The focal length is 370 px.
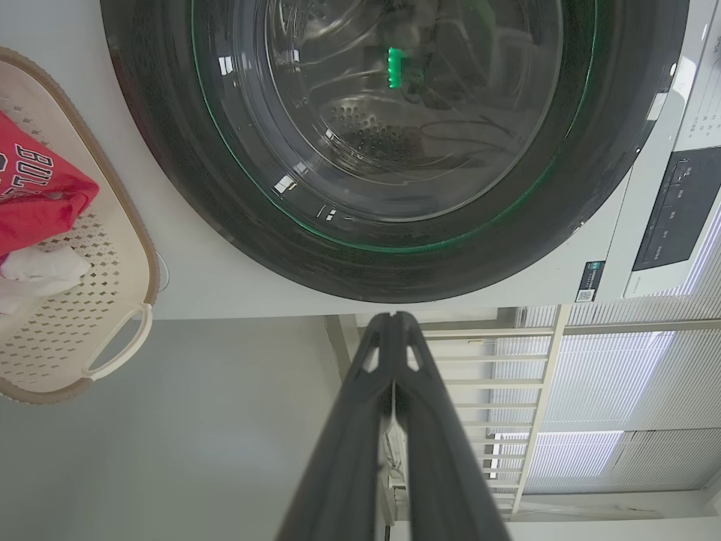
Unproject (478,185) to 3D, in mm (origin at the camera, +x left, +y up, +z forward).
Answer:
(-126, 92, 387)

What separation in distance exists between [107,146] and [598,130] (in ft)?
1.699

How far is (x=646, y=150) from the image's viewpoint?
353 mm

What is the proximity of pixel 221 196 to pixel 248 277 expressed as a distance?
0.147m

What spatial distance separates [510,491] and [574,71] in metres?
2.448

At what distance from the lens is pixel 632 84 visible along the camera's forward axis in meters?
0.280

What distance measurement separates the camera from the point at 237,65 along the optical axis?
367 mm

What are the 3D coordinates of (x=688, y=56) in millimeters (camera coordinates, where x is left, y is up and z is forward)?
(-302, 198, 301)

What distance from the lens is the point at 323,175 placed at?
0.433 metres

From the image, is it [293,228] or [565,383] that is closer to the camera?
[293,228]

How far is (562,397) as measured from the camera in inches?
74.49

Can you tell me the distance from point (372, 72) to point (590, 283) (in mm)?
376

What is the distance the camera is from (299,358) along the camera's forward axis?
1.389 metres

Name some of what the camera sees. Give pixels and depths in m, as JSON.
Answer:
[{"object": "cream basket", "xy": [115, 248], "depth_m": 0.484}]

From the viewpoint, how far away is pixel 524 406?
1.768 m

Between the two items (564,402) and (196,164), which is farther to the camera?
(564,402)

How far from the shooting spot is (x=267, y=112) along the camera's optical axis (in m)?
0.405

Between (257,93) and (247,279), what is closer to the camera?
(257,93)
